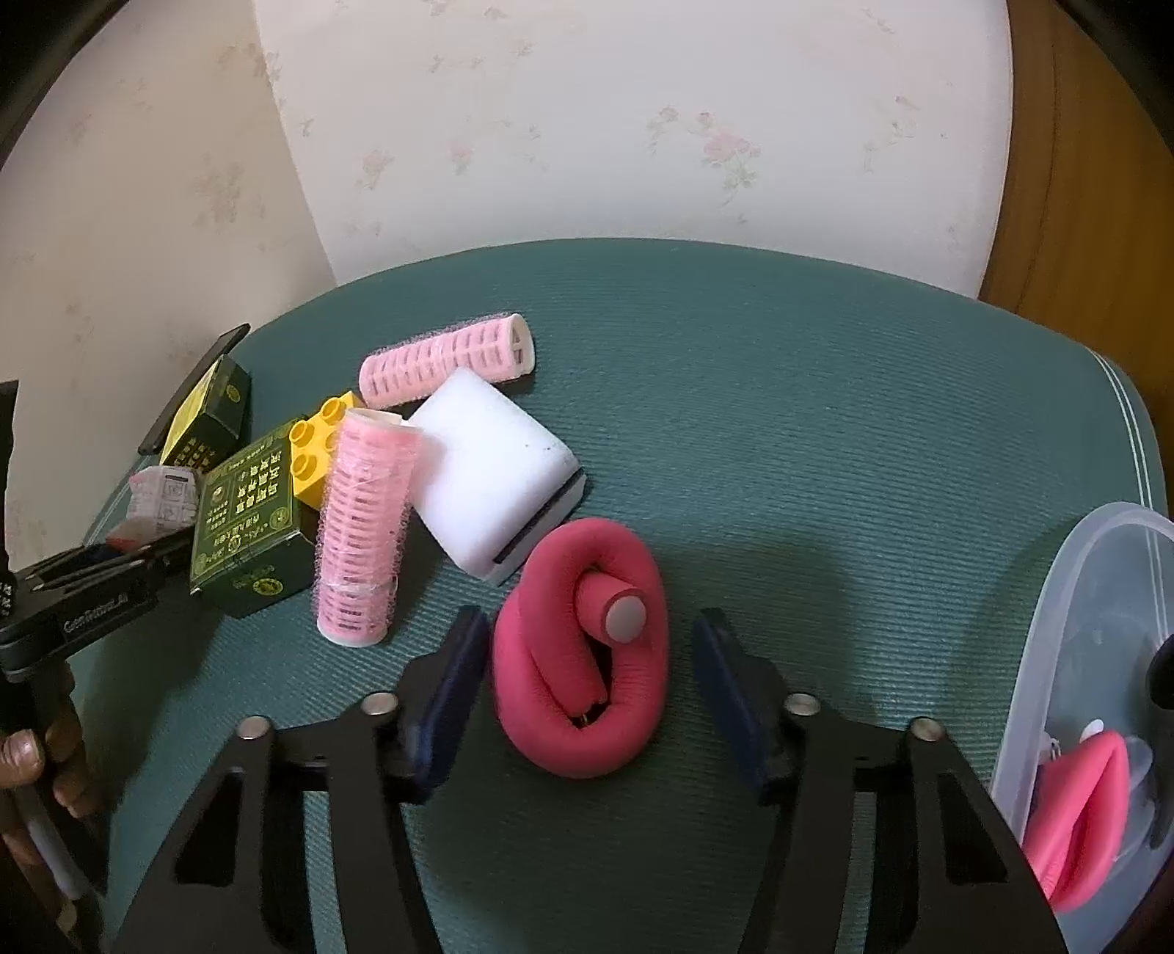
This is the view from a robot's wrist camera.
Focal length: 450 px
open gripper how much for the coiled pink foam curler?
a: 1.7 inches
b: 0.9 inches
a
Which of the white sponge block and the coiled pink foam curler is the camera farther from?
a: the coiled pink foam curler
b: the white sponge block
b
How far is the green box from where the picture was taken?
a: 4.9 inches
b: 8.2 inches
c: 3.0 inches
a
